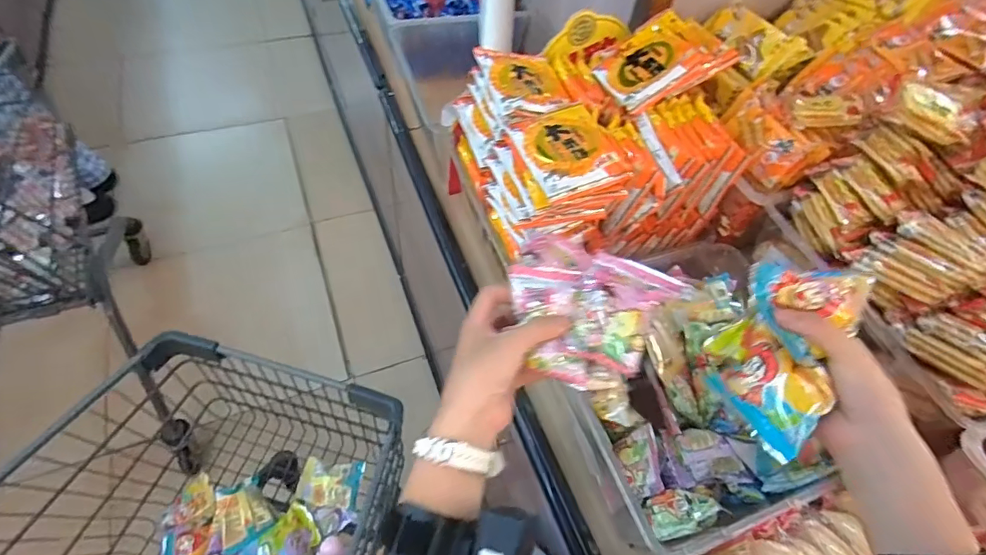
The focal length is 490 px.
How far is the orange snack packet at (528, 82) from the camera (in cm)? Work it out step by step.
Edge pixels: (474, 49), (570, 104)
True size ≈ 14.0 cm
Size in the image = √((570 - 474)² + (104 - 49)²) = 111 px
Depth = focal length · true size / size in the image = 490 · 14.0 / 111 = 61.8 cm
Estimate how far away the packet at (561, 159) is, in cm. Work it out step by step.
Edge pixels: (546, 113), (595, 195)
True size ≈ 10.8 cm
Size in the image = √((595 - 546)² + (195 - 113)²) = 96 px
Depth = focal length · true size / size in the image = 490 · 10.8 / 96 = 55.1 cm
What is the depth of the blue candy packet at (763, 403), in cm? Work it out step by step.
Edge pixels: (718, 369), (796, 458)
True size ≈ 8.3 cm
Size in the image = √((796 - 718)² + (458 - 369)²) = 118 px
Depth = focal length · true size / size in the image = 490 · 8.3 / 118 = 34.5 cm
